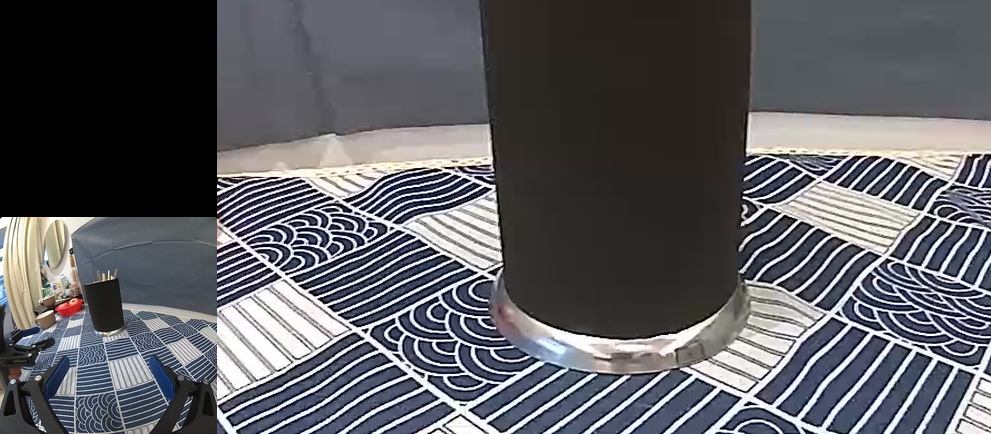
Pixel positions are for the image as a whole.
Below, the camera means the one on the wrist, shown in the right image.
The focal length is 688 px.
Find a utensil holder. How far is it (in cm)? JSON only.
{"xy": [617, 135], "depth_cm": 22.9}
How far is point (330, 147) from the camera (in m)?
0.556
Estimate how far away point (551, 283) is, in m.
0.270
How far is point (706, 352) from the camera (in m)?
0.271
